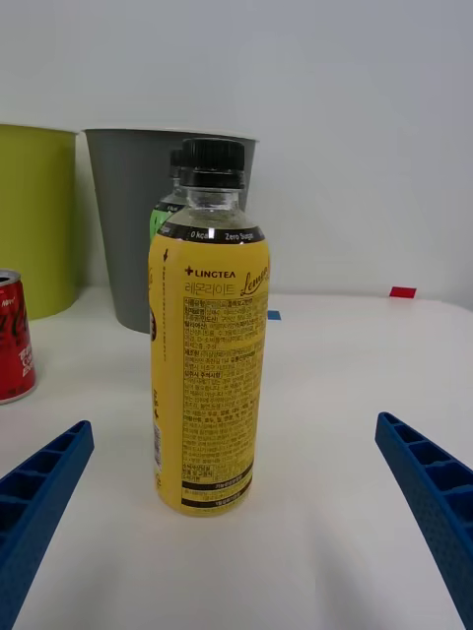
* **range to the yellow bottle at pixel (208,365):** 19.0 cm
* **the upright yellow-label black-capped plastic bottle at pixel (206,335) real width:** 5.9 cm
* **width (the yellow bottle at pixel (208,365)):** 5.9 cm
* **the upright yellow-label black-capped plastic bottle at pixel (206,335) distance to camera:** 18.4 cm
